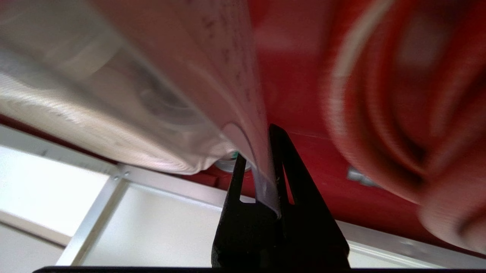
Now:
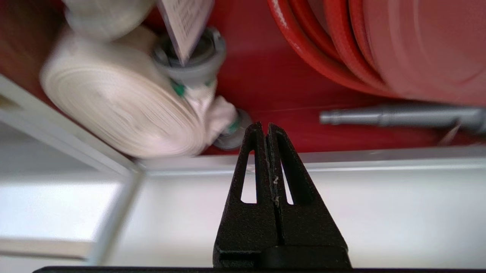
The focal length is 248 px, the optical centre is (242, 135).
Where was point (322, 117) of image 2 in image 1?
[351, 173]
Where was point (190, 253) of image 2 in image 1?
out of view
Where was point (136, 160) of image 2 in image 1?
[120, 165]
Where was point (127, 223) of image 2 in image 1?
[101, 238]
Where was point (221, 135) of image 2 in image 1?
[223, 156]
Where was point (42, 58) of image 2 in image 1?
out of view
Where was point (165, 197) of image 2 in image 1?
[146, 219]
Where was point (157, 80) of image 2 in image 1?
[141, 119]
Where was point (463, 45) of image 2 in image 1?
out of view
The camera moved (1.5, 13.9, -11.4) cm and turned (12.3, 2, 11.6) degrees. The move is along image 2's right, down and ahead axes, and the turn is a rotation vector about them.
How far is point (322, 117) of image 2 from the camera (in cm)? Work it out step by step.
In image 1: (351, 173)
Lens distortion: small
With the camera's turn undone = (351, 173) rotated by (-12.3, -2, -11.6) degrees = (357, 206)
Disparity in y = 206 - 117 = 89 px
Pixels from centre = 206 - 135 = 71 px
Depth = (focal length * move down - pixels from centre * move ahead) / disparity = (248 * 13.9 - 71 * (-11.4)) / 89 = (3447.2 - (-809.4)) / 89 = 4256.6 / 89 = 47.8 cm
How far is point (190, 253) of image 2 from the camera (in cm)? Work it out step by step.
In image 1: out of view, so can't triangulate
Depth: about 42.3 cm
